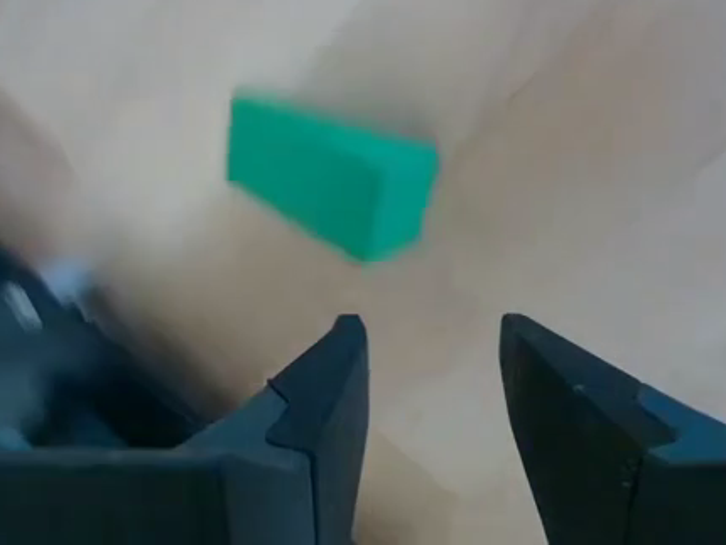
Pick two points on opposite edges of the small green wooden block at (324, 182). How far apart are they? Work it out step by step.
Real span ≈ 6.1 cm
Opposite edges: (228, 155), (423, 210)
Span in the image = sqrt((423 - 228)^2 + (210 - 155)^2) = 203 px
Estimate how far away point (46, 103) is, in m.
0.186
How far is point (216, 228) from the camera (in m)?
0.187
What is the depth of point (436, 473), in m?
0.202
